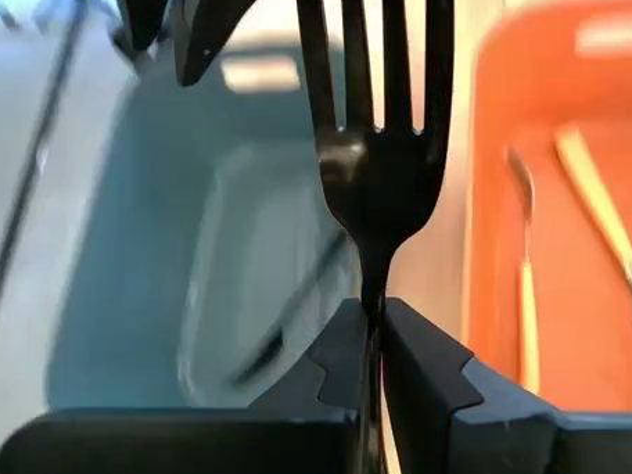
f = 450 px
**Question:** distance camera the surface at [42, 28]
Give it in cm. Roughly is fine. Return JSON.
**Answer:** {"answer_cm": 197}

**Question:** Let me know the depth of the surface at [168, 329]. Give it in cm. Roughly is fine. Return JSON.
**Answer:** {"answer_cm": 35}

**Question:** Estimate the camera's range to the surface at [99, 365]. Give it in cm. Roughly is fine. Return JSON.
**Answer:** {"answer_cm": 28}

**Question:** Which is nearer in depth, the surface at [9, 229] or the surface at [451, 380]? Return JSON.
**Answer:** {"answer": "surface at [451, 380]"}

